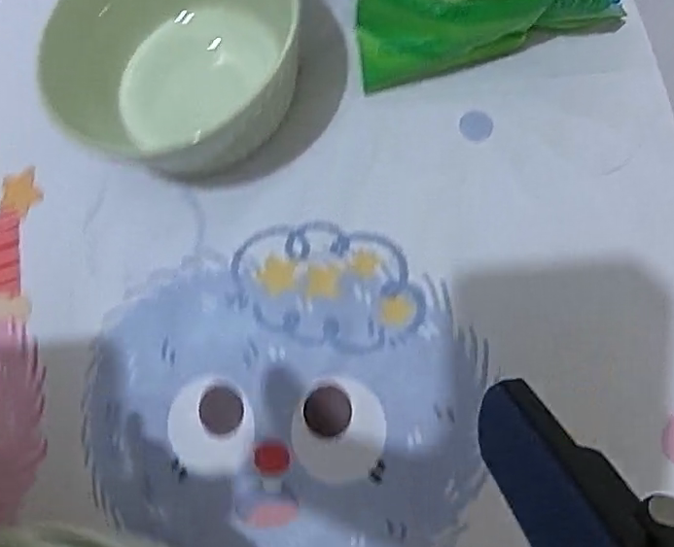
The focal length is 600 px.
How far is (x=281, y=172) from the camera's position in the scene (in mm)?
264

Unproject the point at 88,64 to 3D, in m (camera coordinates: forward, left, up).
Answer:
(0.251, 0.115, 0.098)

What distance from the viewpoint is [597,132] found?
0.247 meters

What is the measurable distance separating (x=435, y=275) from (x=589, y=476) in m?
0.167

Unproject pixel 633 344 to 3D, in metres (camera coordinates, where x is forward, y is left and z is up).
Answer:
(0.231, -0.127, -0.032)

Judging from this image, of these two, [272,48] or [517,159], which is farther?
[272,48]

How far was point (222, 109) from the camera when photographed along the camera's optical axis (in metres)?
0.272

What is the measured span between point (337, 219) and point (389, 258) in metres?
0.029

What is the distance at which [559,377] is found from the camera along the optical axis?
234 millimetres

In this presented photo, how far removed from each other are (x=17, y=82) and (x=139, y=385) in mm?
192

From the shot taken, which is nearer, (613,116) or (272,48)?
(613,116)

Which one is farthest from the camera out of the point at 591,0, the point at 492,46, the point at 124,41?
the point at 124,41

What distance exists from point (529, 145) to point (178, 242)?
16.4 centimetres

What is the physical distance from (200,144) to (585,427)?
192mm

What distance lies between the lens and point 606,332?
23.4 cm

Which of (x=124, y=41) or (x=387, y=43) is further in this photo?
(x=124, y=41)

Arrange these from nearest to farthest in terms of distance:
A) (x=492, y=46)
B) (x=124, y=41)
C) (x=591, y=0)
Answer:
(x=591, y=0) < (x=492, y=46) < (x=124, y=41)

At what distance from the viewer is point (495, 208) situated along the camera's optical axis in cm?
24.9

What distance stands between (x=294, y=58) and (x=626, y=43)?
16.3 centimetres

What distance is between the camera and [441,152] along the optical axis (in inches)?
10.06

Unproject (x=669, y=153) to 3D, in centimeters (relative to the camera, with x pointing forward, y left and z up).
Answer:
(24.0, -15.5, 4.9)

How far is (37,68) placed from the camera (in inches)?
8.74

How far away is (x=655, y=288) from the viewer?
9.18 inches
